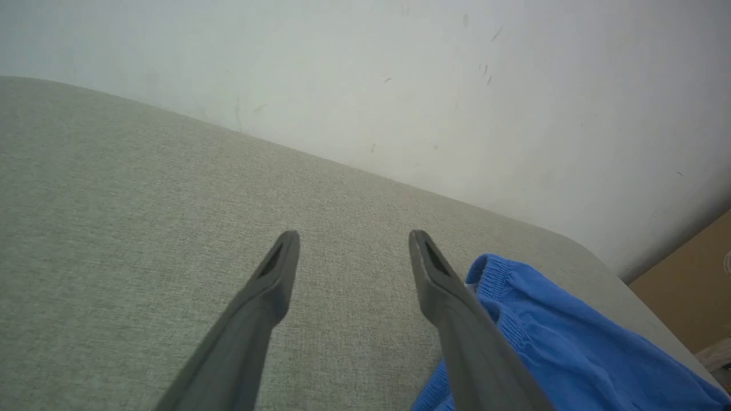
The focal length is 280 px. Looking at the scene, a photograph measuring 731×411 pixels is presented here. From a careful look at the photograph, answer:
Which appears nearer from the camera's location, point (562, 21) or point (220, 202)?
point (220, 202)

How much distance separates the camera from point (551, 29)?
0.473m

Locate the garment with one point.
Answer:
[559, 343]

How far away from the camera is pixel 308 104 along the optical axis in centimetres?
51.6

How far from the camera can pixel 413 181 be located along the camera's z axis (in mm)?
634

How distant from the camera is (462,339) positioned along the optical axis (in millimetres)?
64

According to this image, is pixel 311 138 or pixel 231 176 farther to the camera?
pixel 311 138

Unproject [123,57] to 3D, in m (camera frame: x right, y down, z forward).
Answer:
(-0.395, -0.232, 0.441)

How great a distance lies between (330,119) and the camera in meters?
0.535

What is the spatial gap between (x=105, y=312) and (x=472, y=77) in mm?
573

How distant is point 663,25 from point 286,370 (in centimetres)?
79.6

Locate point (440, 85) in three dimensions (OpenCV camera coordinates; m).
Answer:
(0.140, -0.208, 0.516)

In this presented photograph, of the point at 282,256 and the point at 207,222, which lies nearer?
the point at 282,256

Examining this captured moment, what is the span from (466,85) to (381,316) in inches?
18.30

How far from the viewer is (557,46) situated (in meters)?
0.489

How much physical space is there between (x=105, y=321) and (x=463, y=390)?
18.4 centimetres

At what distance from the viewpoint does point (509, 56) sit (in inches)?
19.43

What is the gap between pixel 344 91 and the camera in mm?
507
